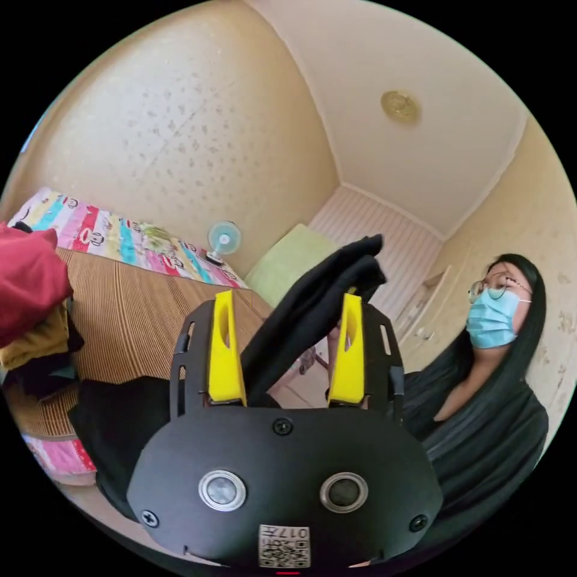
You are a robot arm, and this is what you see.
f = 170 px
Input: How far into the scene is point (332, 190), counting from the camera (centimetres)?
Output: ~285.7 cm
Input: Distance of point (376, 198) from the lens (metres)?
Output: ~2.573 m
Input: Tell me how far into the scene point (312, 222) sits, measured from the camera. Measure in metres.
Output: ~2.953 m
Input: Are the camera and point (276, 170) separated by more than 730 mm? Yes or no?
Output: yes
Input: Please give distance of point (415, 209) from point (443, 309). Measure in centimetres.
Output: ~197.1 cm
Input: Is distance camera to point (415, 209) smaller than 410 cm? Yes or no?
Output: yes
